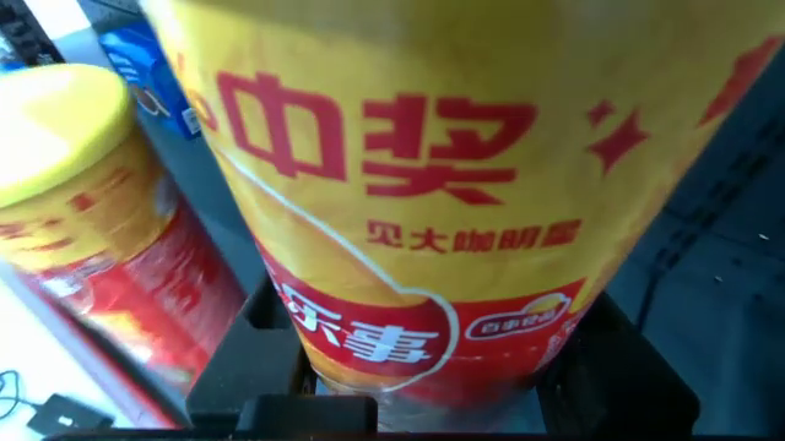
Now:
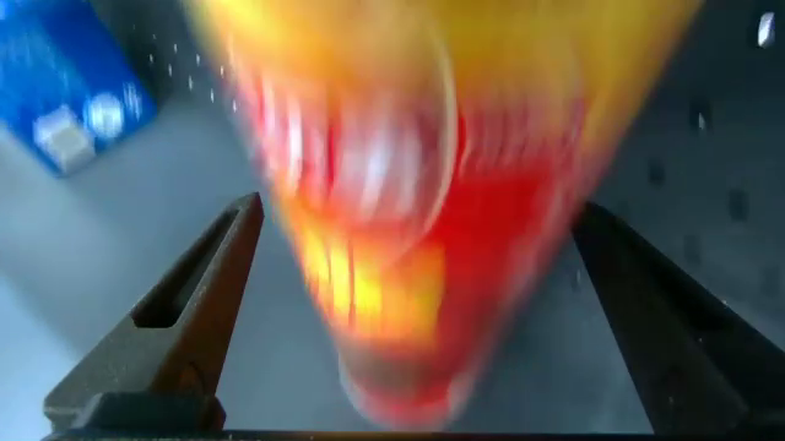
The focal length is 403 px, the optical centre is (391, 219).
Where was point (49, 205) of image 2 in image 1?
[174, 159]
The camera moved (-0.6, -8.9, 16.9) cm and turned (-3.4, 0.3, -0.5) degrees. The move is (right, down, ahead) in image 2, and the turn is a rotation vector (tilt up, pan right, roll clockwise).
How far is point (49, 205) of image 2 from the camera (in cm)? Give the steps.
Match in image 1: (174, 159)
Lens distortion: small
With the camera's turn undone = (174, 159) rotated by (3.4, -0.3, 0.5) degrees = (170, 132)
Parallax in x = 170 - 49 = 121 px
Pixels from centre = 170 - 391 = -221 px
Depth = (focal length * move right - pixels from centre * move ahead) / parallax = (403 * (-0.6) - (-221) * 16.9) / 121 = (-241.8 - (-3734.9)) / 121 = 3493.1 / 121 = 28.9 cm
